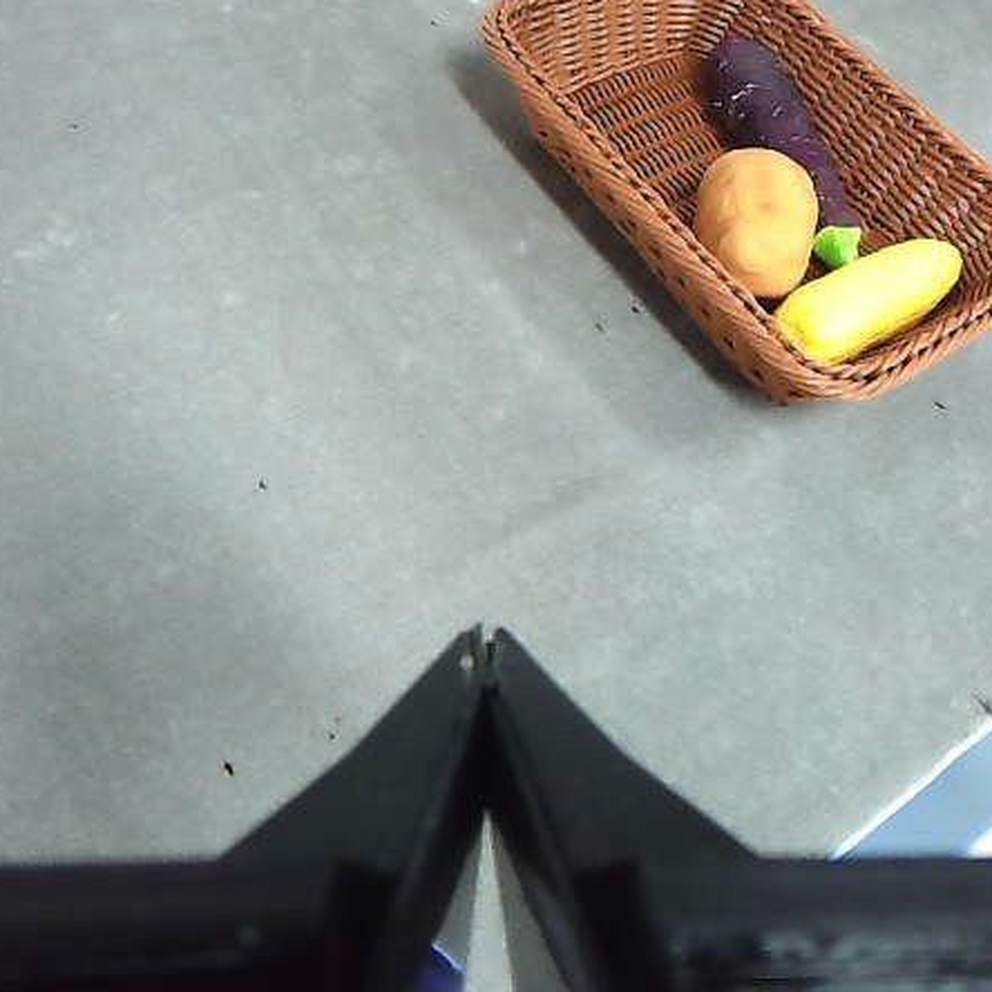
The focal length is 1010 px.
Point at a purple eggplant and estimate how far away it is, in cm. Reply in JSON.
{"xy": [771, 117], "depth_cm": 54.9}
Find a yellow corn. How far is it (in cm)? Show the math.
Location: (865, 300)
Edge pixels: (853, 259), (891, 335)
Span in pixels = √((891 − 853)² + (335 − 259)²) = 85 px
Real span ≈ 4.1 cm
Distance = focal length × real span ÷ span in pixels = 1010 × 4.1 ÷ 85 = 48.7 cm
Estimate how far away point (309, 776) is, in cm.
38.1
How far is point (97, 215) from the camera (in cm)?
50.6
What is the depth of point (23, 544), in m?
0.411
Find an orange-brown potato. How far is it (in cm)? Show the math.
Location: (756, 220)
Edge pixels: (697, 214), (816, 230)
Span in pixels = √((816 − 697)² + (230 − 214)²) = 120 px
Real span ≈ 5.8 cm
Distance = focal length × real span ÷ span in pixels = 1010 × 5.8 ÷ 120 = 48.8 cm
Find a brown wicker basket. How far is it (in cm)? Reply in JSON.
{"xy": [646, 108], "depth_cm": 59.2}
